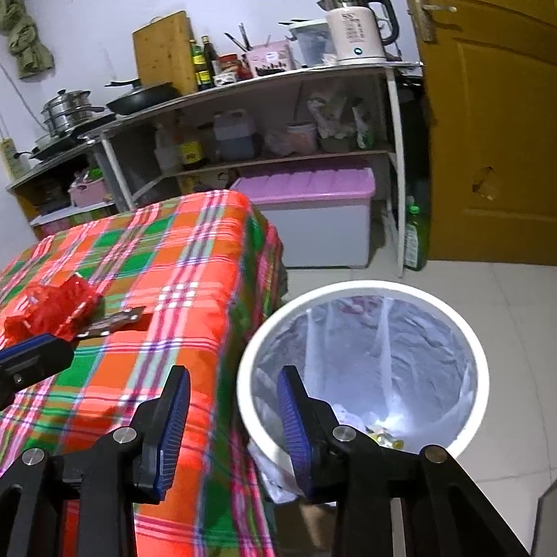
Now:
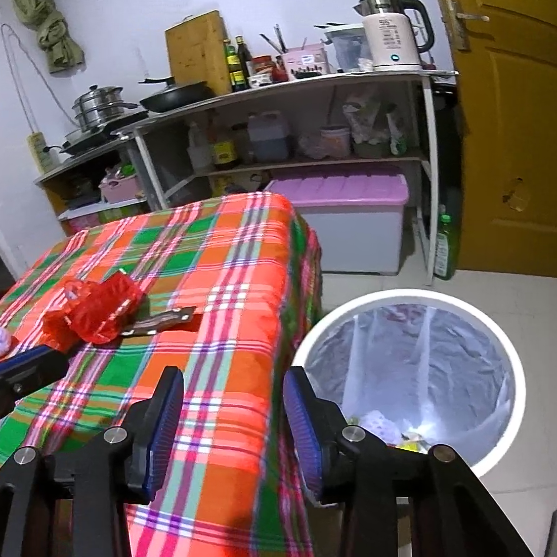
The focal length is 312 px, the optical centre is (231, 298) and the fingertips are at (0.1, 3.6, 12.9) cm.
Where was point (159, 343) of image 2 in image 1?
[111, 343]
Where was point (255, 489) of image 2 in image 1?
[199, 485]
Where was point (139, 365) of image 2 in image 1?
[92, 365]
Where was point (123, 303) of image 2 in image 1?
[79, 306]
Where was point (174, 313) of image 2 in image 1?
[124, 313]
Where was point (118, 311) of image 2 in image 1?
[74, 314]
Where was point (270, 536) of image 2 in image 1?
[219, 532]
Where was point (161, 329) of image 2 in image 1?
[113, 330]
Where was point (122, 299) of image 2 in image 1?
[78, 302]
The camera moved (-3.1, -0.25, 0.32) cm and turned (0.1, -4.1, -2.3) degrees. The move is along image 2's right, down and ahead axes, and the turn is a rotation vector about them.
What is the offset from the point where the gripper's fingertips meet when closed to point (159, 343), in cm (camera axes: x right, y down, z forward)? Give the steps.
Same point in image 1: (111, 343)
Lens distortion: too large to triangulate
Depth ≈ 31.2 cm
Right of the camera ≈ -7.4 cm
Down from the camera ≈ 4.6 cm
Offset = (right, down, depth) − fingertips = (-7.4, 4.6, 31.2) − (0.1, 3.6, 12.9) = (-7.5, 1.0, 18.3) cm
Between the fingers? no
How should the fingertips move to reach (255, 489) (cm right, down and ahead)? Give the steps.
Same point in image 1: (199, 485)
Lens distortion: too large to triangulate
Depth ≈ 18.6 cm
Right of the camera ≈ 1.7 cm
Down from the camera ≈ 13.2 cm
Offset = (right, down, depth) − fingertips = (1.7, 13.2, 18.6) − (0.1, 3.6, 12.9) = (1.6, 9.6, 5.7) cm
Between the fingers? no
